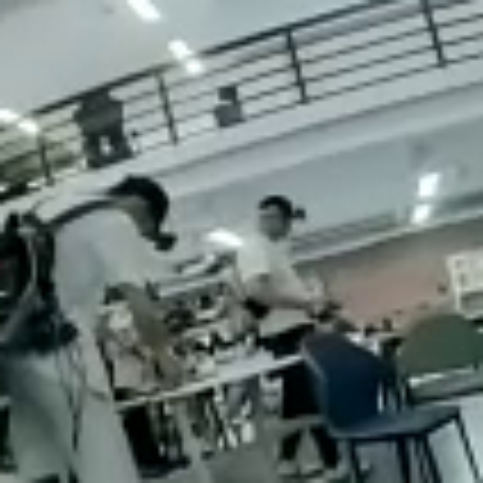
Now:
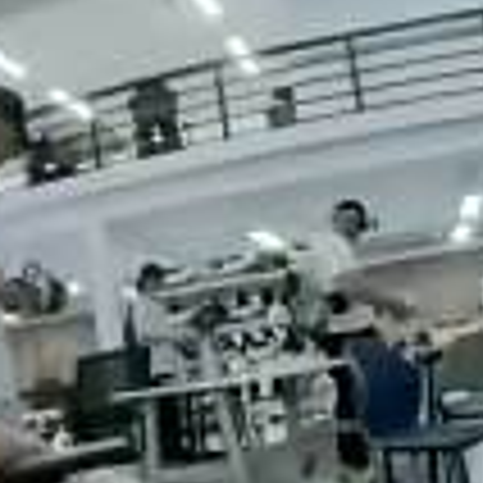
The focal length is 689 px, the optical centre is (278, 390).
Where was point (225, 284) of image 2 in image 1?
[188, 288]
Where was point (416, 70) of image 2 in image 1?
[358, 56]
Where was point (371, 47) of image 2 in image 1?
[311, 38]
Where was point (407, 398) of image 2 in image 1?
[367, 388]
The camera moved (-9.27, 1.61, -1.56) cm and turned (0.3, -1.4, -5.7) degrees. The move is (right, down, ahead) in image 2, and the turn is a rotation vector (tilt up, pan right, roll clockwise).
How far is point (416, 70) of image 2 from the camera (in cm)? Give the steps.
Match in image 1: (358, 56)
Lens distortion: too large to triangulate
Estimated depth ≈ 574.6 cm
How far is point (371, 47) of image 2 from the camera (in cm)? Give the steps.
Match in image 1: (311, 38)
Lens distortion: too large to triangulate
Estimated depth ≈ 581.9 cm
